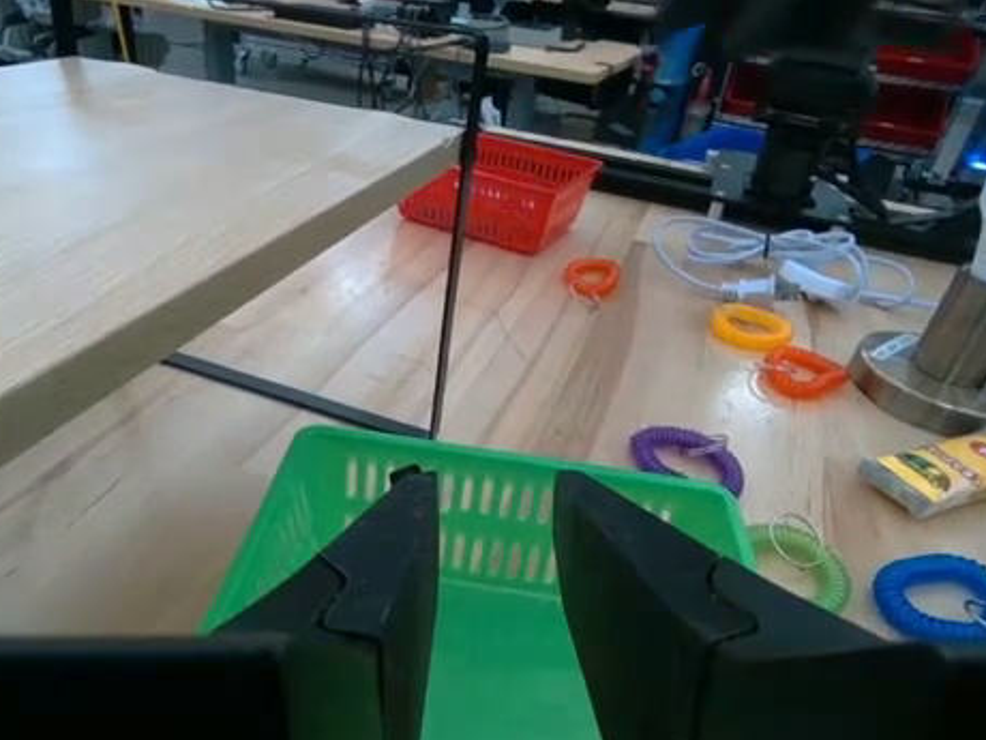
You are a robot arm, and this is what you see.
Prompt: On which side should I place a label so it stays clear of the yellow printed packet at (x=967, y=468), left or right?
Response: left

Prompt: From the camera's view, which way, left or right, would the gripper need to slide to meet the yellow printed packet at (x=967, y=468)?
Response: right

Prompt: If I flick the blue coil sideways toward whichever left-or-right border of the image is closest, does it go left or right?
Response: right

